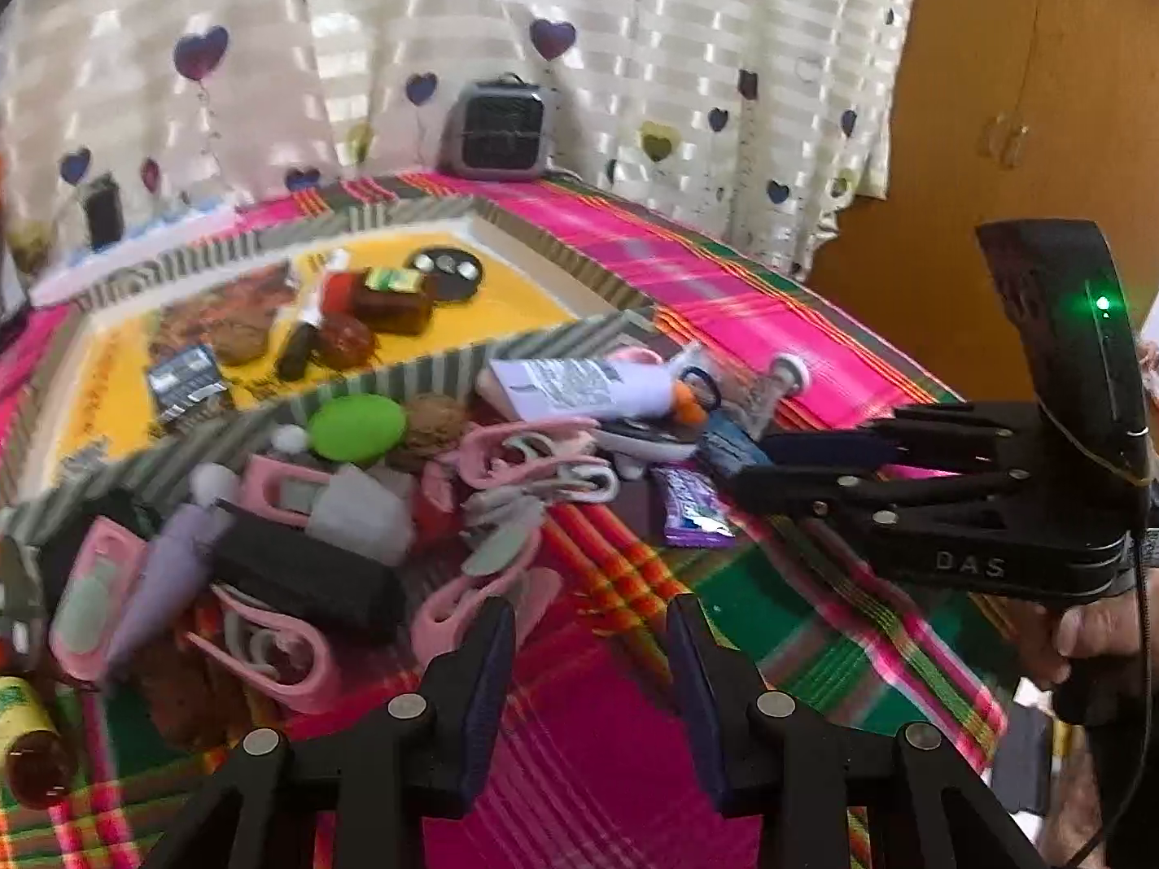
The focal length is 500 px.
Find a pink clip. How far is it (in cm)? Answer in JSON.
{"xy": [483, 469], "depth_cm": 16.4}
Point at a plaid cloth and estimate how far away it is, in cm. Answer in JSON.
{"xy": [592, 862], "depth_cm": 9.8}
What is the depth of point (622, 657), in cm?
14.2
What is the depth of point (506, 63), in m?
0.47
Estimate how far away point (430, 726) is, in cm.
7.3
